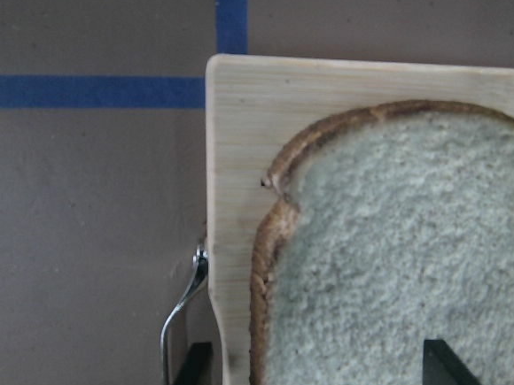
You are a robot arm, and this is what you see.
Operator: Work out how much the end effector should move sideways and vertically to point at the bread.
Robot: 1.1 inches right, then 2.0 inches up
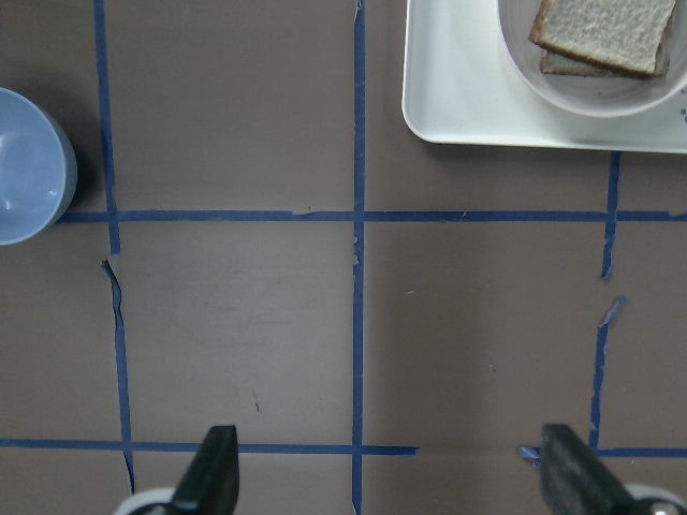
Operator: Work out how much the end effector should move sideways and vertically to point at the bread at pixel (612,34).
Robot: 8.5 inches right, then 8.7 inches up
